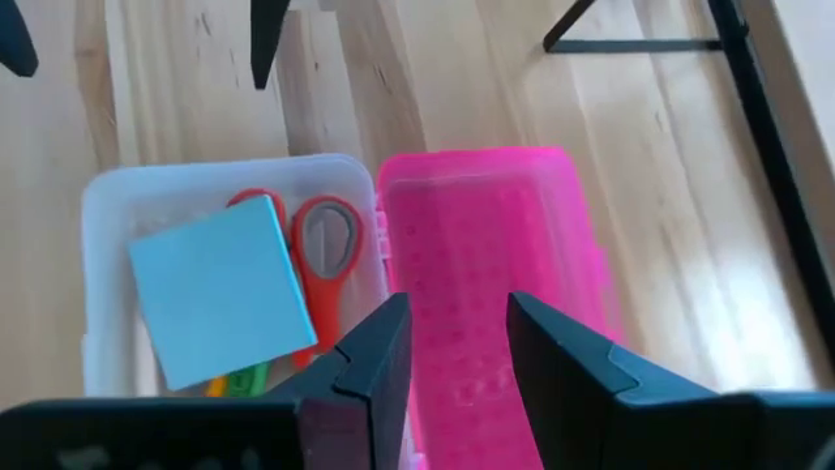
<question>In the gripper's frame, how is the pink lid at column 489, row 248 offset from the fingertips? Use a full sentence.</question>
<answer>Using the gripper's own axes, the move from the fingertips to the pink lid at column 489, row 248 is 32 millimetres to the right, 50 millimetres down and 165 millimetres forward.</answer>
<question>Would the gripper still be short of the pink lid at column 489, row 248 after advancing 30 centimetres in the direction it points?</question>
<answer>Nope.</answer>
